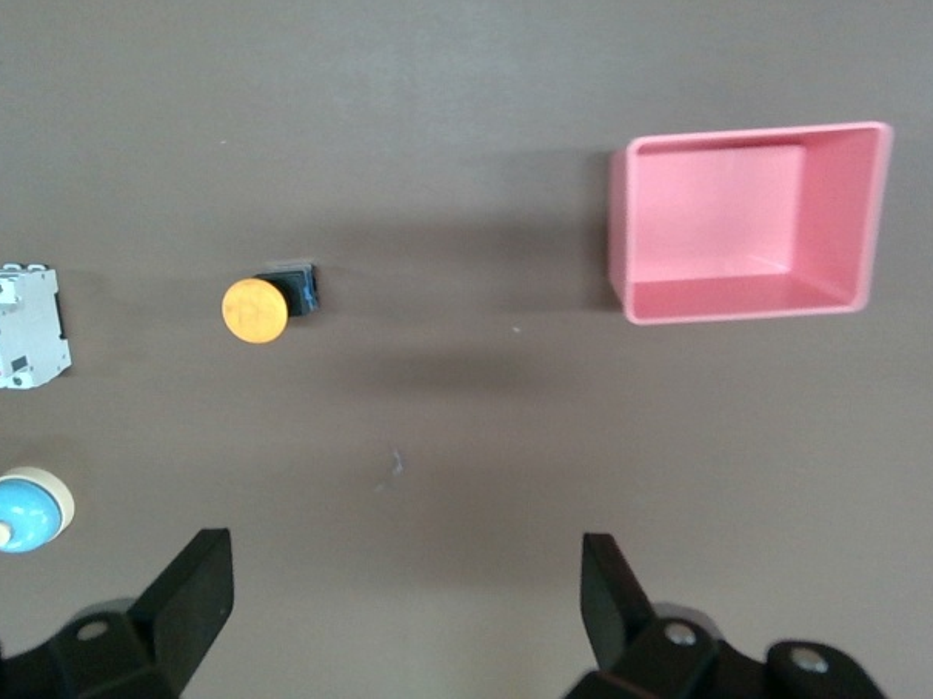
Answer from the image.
- The pink box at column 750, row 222 is the target. How far do I shift sideways and vertically to align in cm? Round it.
- right: 22 cm, then up: 11 cm
- Along the hand's own axes, what displacement gets it to the yellow cap in cm? Round it.
- left: 10 cm, then up: 5 cm, then forward: 19 cm
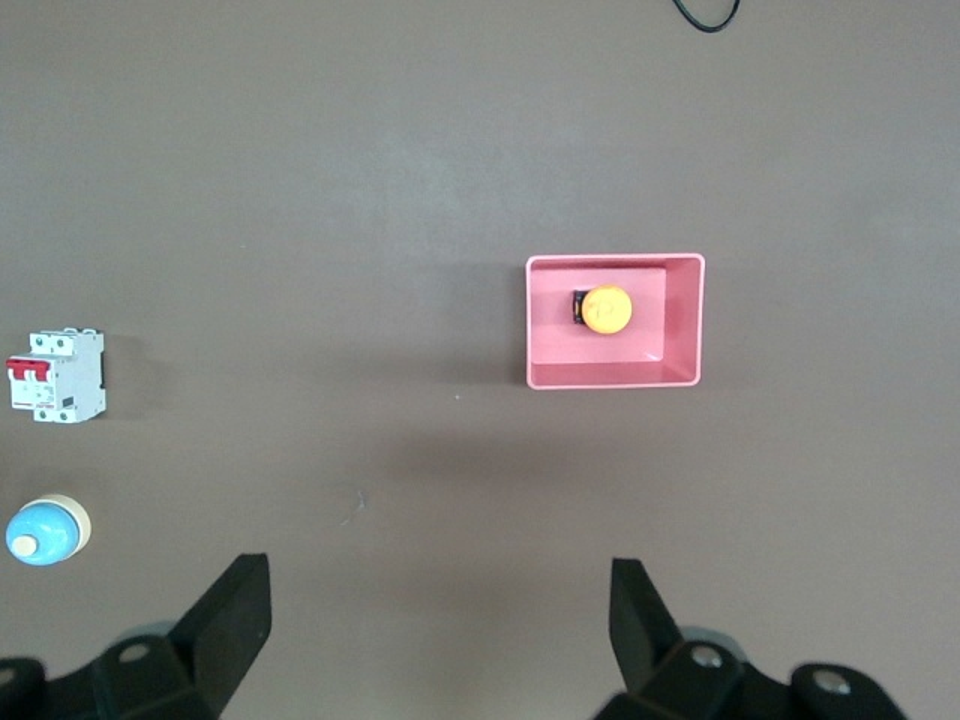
- The yellow cap is the target. How far do I shift sideways and vertically to align in cm? Round it.
- right: 11 cm, then up: 7 cm
- Along the hand's own axes, what displacement gets it to the pink box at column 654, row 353 in cm? Round it.
- right: 17 cm, then up: 2 cm, then forward: 38 cm
